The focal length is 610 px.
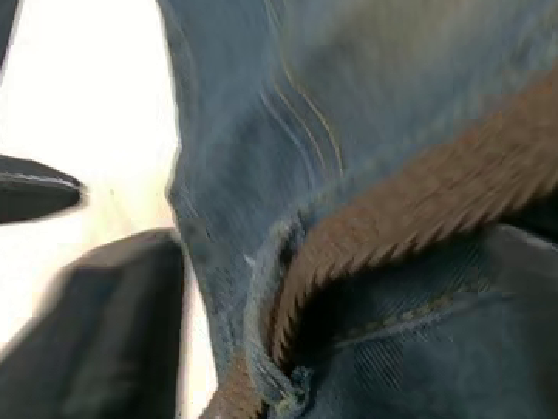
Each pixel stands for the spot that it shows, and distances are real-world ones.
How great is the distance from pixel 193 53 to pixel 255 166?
0.111 m

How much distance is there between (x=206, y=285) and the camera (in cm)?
24.7

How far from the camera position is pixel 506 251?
9.2 centimetres

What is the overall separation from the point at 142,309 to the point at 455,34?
13.3cm

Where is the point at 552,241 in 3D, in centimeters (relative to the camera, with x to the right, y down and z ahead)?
(4.0, 0.5, 8.7)

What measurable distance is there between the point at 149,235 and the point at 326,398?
7.2cm

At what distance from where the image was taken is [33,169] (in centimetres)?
21.3

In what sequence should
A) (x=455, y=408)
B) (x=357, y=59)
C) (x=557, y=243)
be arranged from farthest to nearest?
(x=357, y=59), (x=455, y=408), (x=557, y=243)

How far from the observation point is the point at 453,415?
122 mm

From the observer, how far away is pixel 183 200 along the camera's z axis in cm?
28.2

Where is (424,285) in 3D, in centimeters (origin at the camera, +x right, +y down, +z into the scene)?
(3.1, 1.6, 13.0)

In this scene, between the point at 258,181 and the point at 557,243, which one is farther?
the point at 258,181

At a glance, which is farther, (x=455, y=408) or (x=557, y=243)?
(x=455, y=408)

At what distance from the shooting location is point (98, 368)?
0.206 ft

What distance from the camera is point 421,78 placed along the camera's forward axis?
0.578 feet

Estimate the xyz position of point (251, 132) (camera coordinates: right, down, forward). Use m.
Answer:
(-0.012, -0.031, 0.248)

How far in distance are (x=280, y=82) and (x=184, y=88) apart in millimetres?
98

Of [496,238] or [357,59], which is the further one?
[357,59]

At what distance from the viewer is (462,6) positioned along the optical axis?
17.0 centimetres

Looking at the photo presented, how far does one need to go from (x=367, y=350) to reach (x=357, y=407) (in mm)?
13

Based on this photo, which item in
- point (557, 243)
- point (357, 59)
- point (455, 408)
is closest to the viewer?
point (557, 243)

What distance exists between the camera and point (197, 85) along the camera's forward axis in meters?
0.309

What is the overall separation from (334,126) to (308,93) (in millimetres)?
24
